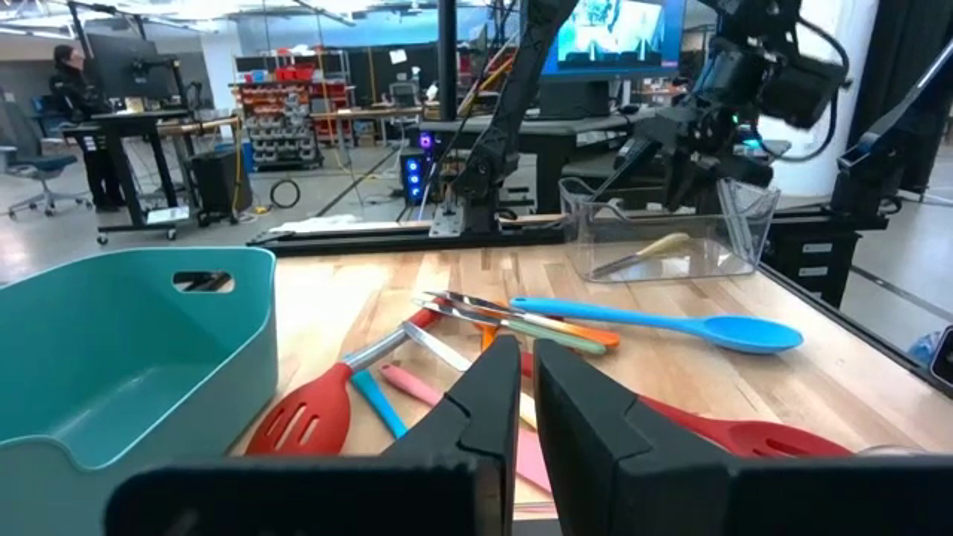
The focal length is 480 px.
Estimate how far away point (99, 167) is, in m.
3.570
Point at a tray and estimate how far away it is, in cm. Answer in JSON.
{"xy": [140, 359], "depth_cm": 45.6}
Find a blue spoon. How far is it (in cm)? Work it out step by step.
Location: (746, 334)
Opposite edges: (511, 301), (800, 342)
Apparent span = √((800 − 511)² + (342 − 301)²) = 292 px
Actual span ≈ 29.1 cm
Depth = focal length × actual span / apparent span = 480 × 29.1 / 292 = 47.8 cm
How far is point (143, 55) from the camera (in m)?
3.399
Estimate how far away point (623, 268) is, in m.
0.642
